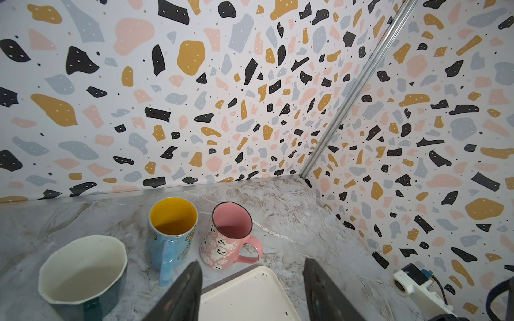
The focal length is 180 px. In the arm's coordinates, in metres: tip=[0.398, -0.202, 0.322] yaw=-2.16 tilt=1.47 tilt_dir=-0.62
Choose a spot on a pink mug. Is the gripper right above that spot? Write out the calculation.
Pink mug: pixel (222, 247)
Where the gripper would land: below the image
Gap right in the image: about 0.023 m
Gap up in the image: about 0.168 m
Image right, in the arm's axes = (cos(yaw), sin(yaw)) = (cos(-2.16), sin(-2.16)) = (-0.556, -0.831)
Image up, in the arm's axes = (-sin(yaw), cos(yaw)) = (0.831, -0.556)
Move = gap right * image right + gap up * image up = 0.023 * (-0.556, -0.831) + 0.168 * (0.831, -0.556) = (0.127, -0.113) m
Target = tip + move = (0.398, -0.202) + (0.127, -0.113) = (0.525, -0.315) m
Length of the move = sqrt(0.127^2 + (-0.113)^2) = 0.170 m
Lined up (within 0.02 m)? 0.170 >= 0.02, so no
